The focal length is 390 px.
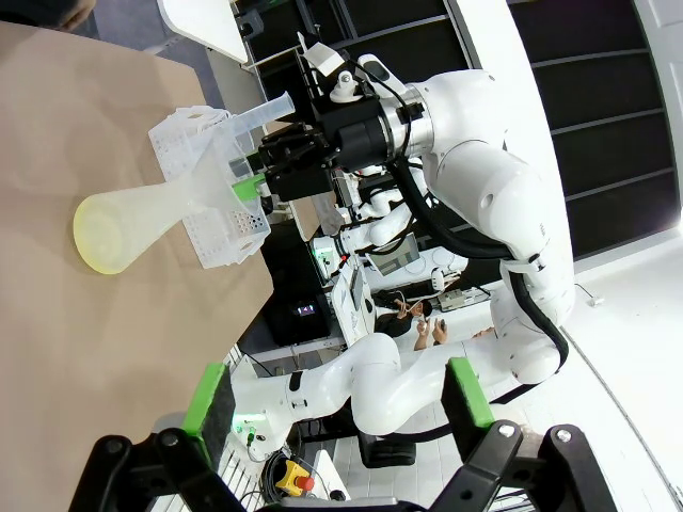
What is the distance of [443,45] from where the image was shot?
4.19 m

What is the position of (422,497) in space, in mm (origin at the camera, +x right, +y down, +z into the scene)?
(549, 1563, 2212)

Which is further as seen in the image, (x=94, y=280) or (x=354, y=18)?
(x=354, y=18)

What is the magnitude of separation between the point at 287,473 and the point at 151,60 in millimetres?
1009

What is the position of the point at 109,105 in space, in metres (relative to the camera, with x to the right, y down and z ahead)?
(-0.360, -0.248, 0.492)

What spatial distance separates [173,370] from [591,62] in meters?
5.52

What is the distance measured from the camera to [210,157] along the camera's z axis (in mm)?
376

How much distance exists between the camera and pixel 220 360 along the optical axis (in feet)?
2.07

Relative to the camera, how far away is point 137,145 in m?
0.55

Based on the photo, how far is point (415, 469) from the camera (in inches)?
97.34

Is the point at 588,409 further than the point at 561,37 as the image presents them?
No

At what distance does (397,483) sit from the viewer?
2.39 meters

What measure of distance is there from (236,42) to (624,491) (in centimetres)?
316.8

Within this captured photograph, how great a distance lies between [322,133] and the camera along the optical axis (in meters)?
0.40

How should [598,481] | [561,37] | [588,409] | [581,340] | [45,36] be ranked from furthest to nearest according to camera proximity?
[561,37]
[581,340]
[588,409]
[45,36]
[598,481]

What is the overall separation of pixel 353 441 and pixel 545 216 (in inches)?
118.14

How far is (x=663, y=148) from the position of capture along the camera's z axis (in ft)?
12.84

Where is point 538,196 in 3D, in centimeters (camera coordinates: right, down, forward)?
(21.2, -7.1, 37.0)

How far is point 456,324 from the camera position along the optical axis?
14.442 ft

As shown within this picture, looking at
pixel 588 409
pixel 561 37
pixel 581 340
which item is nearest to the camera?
pixel 588 409

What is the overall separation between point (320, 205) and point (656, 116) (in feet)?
16.77

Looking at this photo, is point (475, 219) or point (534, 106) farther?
point (534, 106)

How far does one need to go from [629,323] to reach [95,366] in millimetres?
4295
